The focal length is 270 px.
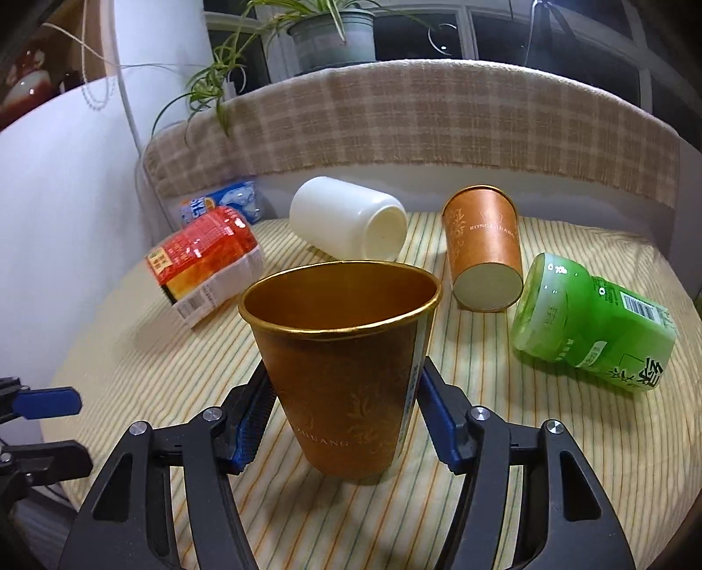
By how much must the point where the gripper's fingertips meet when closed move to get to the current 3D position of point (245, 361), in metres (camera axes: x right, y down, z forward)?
(-0.076, 0.015, 0.058)

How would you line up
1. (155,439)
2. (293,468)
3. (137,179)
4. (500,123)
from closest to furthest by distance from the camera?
(155,439)
(293,468)
(500,123)
(137,179)

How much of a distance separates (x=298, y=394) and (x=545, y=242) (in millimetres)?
288

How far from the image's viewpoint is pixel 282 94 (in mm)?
268

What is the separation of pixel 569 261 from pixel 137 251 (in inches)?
24.82

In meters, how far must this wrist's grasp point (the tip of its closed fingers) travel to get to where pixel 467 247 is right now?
0.112

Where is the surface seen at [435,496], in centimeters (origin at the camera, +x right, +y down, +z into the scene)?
(4.5, 10.2, 10.0)

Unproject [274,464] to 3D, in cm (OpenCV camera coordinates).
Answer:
(-4.0, 9.7, 12.6)

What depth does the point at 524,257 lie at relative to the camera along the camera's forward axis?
0.718 feet

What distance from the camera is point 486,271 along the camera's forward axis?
15.7 centimetres

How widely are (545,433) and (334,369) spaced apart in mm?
70

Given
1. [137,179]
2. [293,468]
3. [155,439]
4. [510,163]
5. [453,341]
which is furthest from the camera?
[137,179]

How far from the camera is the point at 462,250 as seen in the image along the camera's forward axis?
171 millimetres

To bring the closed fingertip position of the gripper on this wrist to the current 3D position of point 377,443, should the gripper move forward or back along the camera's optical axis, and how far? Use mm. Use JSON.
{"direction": "back", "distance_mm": 36}

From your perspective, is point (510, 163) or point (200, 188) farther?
point (200, 188)

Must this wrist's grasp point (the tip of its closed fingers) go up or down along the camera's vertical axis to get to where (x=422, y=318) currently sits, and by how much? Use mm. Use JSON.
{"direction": "up", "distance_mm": 29}

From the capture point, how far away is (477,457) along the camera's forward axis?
0.056 m

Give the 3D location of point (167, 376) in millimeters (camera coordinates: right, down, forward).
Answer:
(-150, 71, 184)

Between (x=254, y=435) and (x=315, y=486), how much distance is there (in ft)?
0.218

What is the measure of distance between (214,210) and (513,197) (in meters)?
0.339

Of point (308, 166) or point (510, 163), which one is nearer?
point (510, 163)

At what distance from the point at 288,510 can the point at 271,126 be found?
39.6 centimetres

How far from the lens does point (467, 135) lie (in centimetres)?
24.7

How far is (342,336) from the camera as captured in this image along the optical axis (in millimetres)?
66

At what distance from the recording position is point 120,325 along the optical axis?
25.2 centimetres

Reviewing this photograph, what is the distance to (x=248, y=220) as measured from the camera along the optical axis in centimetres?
36.4

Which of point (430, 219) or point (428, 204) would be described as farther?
point (428, 204)
